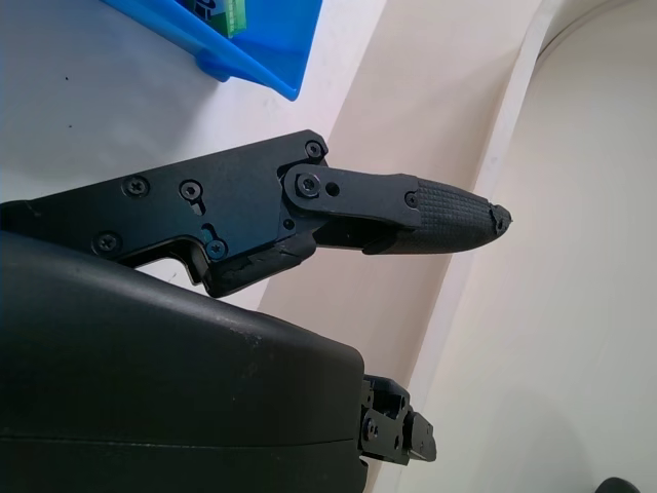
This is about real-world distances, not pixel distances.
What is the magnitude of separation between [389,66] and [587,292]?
468 mm

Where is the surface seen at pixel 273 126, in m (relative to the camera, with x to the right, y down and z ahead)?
(-0.066, -0.126, 0.420)

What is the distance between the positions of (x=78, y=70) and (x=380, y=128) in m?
0.466

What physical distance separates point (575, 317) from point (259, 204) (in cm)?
66.7

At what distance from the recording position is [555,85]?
27.37 inches

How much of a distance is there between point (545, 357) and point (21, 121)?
669mm

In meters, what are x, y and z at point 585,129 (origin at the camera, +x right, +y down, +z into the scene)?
(0.416, -0.197, 0.669)

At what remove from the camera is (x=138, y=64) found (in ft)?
0.813

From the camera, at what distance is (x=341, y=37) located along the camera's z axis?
20.18 inches

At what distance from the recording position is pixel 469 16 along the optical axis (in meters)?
0.631

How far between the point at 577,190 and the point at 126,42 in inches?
26.18

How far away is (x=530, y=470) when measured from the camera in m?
0.582

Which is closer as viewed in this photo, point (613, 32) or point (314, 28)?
point (314, 28)

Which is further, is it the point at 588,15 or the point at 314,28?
the point at 588,15

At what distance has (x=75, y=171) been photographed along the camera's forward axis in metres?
0.231

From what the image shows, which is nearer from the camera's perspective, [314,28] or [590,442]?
[314,28]

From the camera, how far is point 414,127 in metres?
0.617

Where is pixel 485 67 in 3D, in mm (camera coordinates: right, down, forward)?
(228, -277, 617)

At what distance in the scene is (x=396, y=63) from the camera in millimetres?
633

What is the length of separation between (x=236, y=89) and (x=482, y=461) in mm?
601

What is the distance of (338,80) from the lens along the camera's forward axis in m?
0.544
